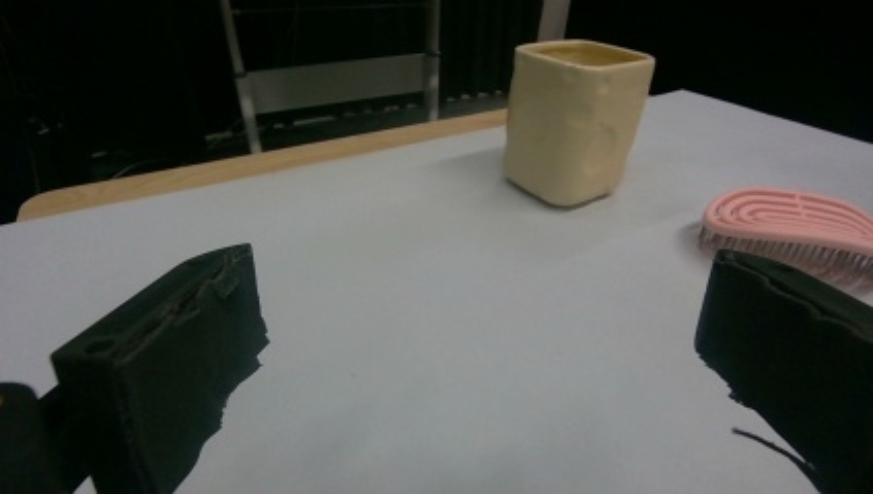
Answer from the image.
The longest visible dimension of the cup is 0.142 meters.
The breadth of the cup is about 0.098 meters.
